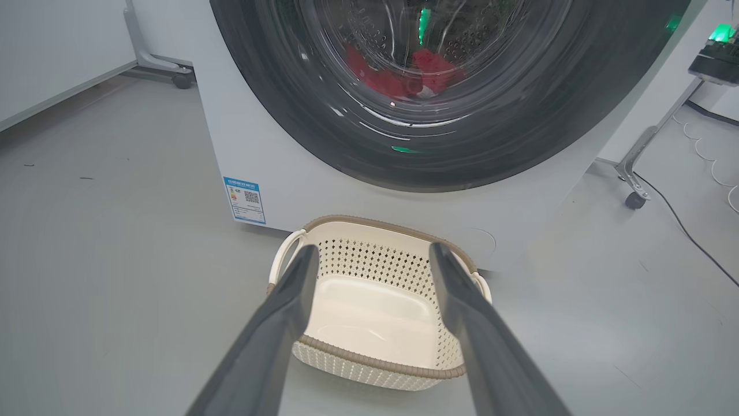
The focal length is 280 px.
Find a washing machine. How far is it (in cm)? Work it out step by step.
Pixel: (419, 114)
Edge pixels: (211, 135), (610, 135)
Size in pixels = 610 − 211 = 399 px
Physical size ≈ 56.3 cm
Distance from the camera = focal length × physical size ÷ size in pixels = 280 × 56.3 ÷ 399 = 39.5 cm
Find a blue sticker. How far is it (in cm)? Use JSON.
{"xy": [245, 197], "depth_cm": 51.7}
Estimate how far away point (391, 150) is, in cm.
39.3
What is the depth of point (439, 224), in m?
0.510
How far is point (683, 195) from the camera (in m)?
1.054
